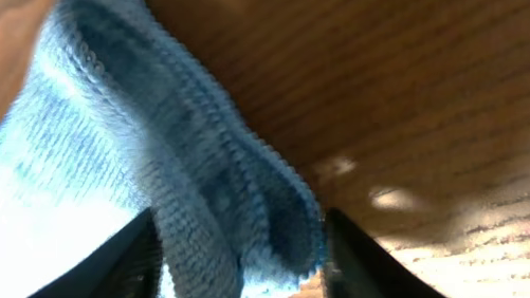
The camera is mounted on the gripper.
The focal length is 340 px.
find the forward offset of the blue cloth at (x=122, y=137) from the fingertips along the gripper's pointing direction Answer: Approx. 1.0 centimetres
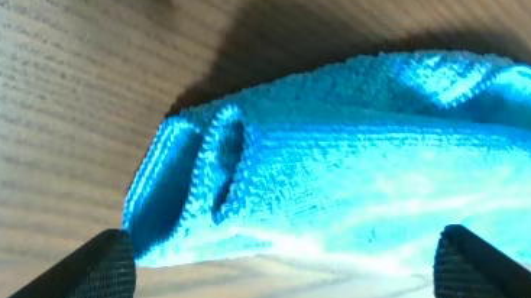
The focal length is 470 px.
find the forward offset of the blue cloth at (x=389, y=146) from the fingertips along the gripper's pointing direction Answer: Approx. 5.4 centimetres
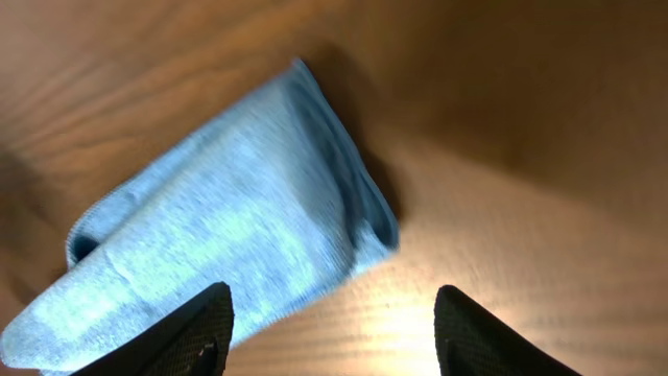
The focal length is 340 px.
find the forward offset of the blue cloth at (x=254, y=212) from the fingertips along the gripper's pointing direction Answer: Approx. 6.8 centimetres
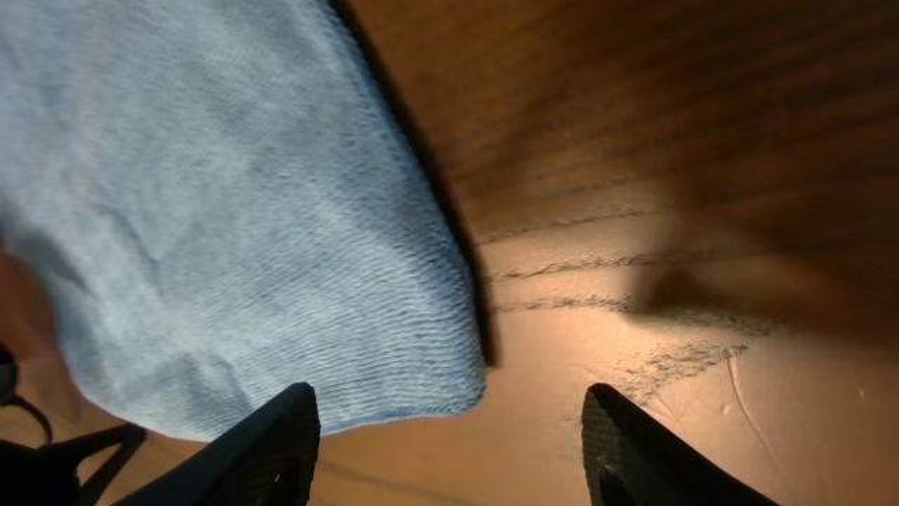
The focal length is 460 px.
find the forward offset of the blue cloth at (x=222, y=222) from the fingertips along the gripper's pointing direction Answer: Approx. 8.5 centimetres
